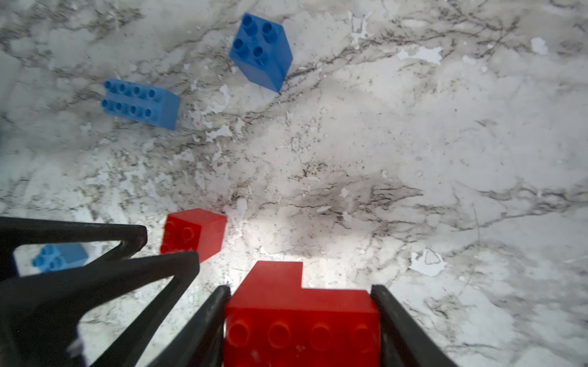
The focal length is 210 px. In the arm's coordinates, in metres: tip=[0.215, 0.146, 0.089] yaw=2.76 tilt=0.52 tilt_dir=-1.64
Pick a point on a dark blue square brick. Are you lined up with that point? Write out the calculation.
Dark blue square brick: pixel (260, 52)
Where the gripper would land: (296, 300)
Gap right in the image ≈ -0.036 m
Gap up in the image ≈ 0.140 m
Image right, in the arm's axes = (cos(yaw), sin(yaw)) = (cos(2.76), sin(2.76)) = (-0.928, 0.372)
Image up, in the arm's axes = (-sin(yaw), cos(yaw)) = (-0.372, -0.928)
Move = gap right · image right + gap up · image up = -0.036 · (-0.928, 0.372) + 0.140 · (-0.372, -0.928) = (-0.019, -0.143) m
Goal = tip + move = (0.215, 0.146) + (-0.019, -0.143) = (0.196, 0.003) m
Distance to move = √((-0.019)² + (-0.143)²) = 0.144 m
Lined up (within 0.02 m)? 0.144 ≥ 0.02, so no
